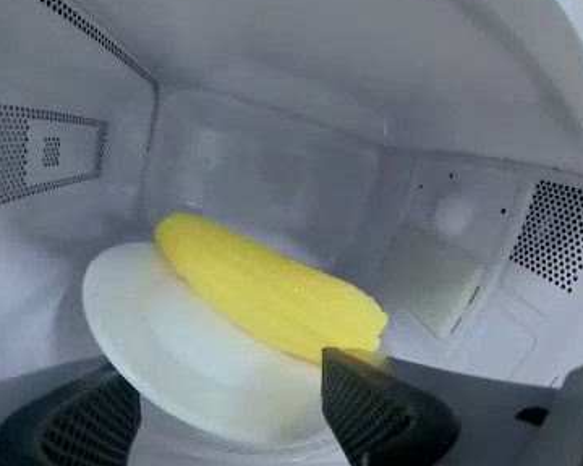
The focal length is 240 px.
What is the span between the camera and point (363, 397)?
0.231 ft

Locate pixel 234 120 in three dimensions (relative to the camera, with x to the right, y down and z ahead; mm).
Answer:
(-60, -127, 254)

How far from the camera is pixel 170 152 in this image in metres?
0.246

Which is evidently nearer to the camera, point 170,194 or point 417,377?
point 417,377

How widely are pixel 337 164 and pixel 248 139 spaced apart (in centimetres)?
11.1

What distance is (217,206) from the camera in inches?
11.00

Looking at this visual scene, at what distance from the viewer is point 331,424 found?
85 mm

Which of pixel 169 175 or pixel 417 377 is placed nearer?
pixel 417 377

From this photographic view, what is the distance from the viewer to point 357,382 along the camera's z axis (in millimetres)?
74

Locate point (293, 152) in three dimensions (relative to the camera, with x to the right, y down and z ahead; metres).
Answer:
(0.005, -0.094, 0.282)

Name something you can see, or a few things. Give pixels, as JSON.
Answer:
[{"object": "corn", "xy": [269, 292]}]

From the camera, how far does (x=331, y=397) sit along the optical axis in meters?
0.087

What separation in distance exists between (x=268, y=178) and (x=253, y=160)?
2.7 cm

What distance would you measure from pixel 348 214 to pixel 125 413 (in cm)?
30.7

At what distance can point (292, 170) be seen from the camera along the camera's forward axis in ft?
0.949

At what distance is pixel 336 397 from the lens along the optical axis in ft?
0.276

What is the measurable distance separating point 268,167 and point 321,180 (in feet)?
0.222

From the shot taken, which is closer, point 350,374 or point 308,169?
point 350,374
